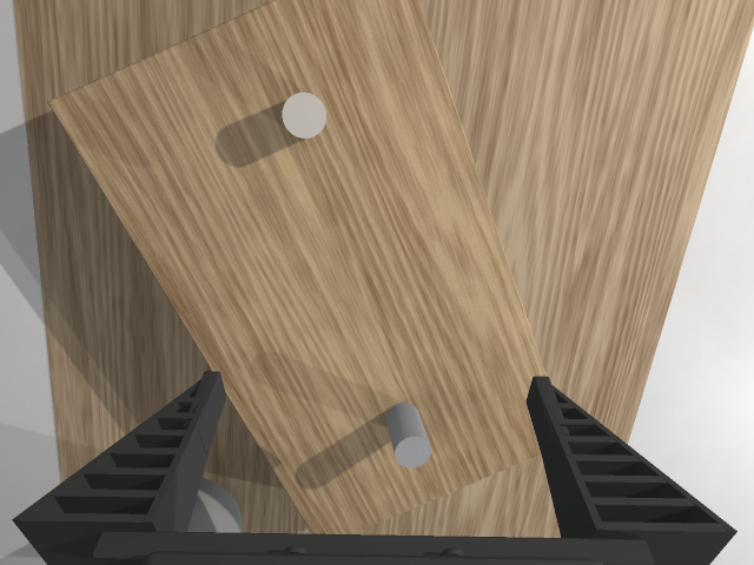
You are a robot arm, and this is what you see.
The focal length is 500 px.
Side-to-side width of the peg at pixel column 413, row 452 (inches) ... 0.6
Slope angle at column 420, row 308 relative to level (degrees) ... 0
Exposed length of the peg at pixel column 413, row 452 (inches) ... 1.0
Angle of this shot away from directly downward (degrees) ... 19
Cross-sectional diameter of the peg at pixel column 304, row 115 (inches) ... 0.6
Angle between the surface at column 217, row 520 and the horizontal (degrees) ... 81
